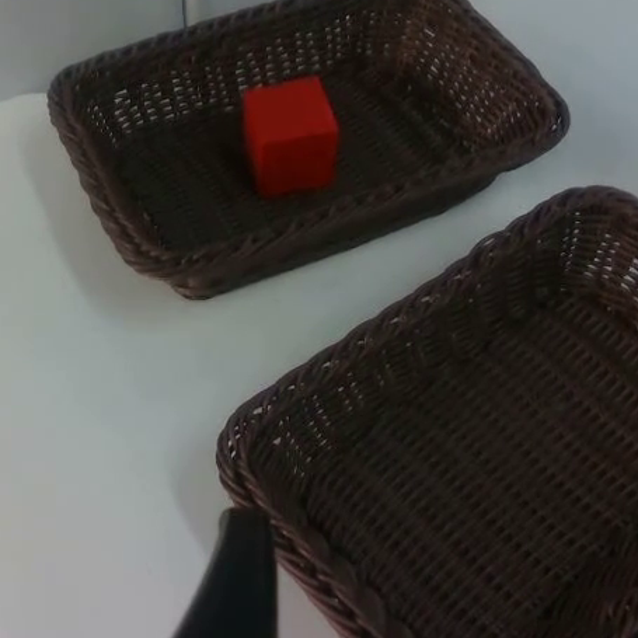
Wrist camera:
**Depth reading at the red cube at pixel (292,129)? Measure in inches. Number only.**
20.8

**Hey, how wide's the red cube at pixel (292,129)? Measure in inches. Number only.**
2.2

